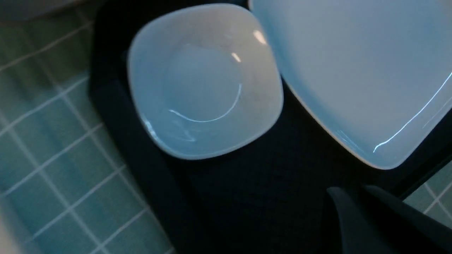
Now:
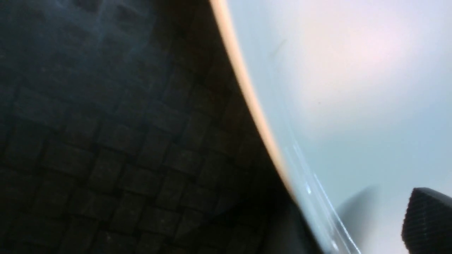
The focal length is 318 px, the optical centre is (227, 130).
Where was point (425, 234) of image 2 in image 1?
on the gripper
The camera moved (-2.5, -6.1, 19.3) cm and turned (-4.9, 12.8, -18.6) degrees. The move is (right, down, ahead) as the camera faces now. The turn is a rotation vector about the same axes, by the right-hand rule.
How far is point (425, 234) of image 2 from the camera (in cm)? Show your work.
In image 1: it moves with the camera, so can't triangulate
Depth ≈ 10.3 cm
